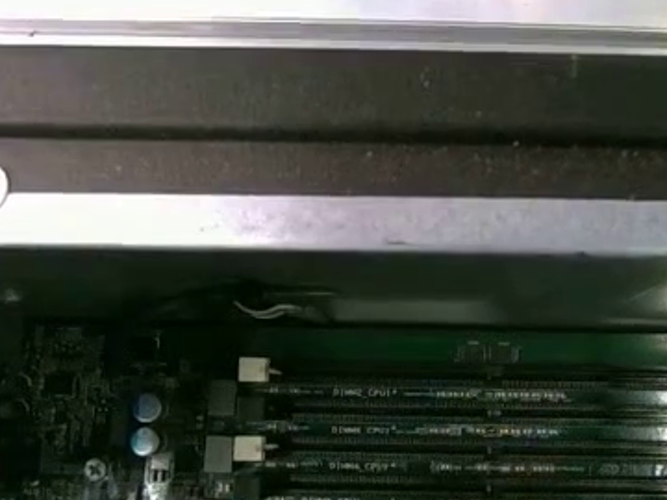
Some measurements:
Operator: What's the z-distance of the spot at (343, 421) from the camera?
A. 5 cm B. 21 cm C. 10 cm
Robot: B
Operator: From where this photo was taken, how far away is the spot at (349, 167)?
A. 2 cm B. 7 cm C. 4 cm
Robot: B
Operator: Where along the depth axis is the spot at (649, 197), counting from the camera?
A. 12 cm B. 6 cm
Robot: B
